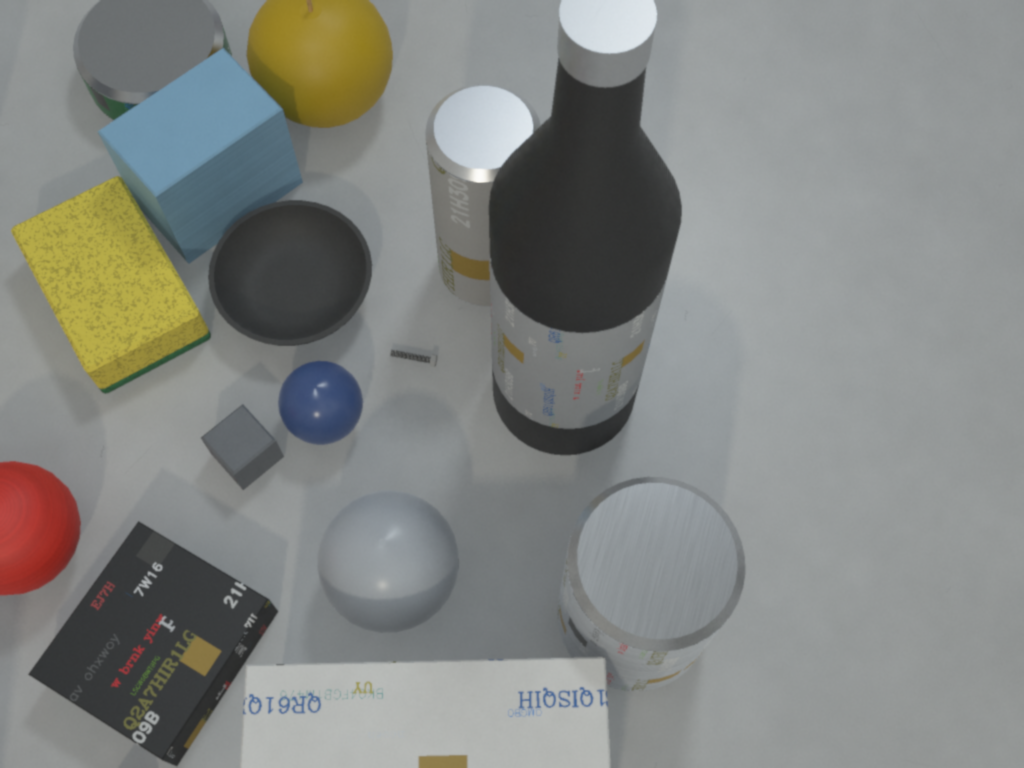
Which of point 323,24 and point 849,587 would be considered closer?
point 849,587

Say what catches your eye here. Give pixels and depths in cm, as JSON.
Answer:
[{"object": "can", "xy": [649, 580], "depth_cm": 50.9}, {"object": "cube", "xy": [242, 446], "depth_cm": 61.8}]

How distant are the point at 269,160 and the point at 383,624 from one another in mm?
260

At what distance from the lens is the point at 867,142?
72.1 cm

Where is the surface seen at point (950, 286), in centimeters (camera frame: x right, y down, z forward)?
(24.1, -5.4, 68.5)

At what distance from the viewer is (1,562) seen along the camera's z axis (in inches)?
22.46

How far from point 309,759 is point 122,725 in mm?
110

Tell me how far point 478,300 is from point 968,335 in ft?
0.87

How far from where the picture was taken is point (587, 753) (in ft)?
1.67

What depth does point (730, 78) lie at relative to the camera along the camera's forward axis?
738mm

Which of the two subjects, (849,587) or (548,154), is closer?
(548,154)

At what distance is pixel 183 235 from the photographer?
2.174ft

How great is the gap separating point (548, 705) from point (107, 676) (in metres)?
0.21

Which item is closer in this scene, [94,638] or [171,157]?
[94,638]

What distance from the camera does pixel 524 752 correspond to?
50.9cm

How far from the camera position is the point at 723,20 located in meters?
0.75

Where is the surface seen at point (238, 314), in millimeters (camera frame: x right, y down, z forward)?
(-146, -37, 663)

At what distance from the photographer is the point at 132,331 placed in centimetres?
63.6
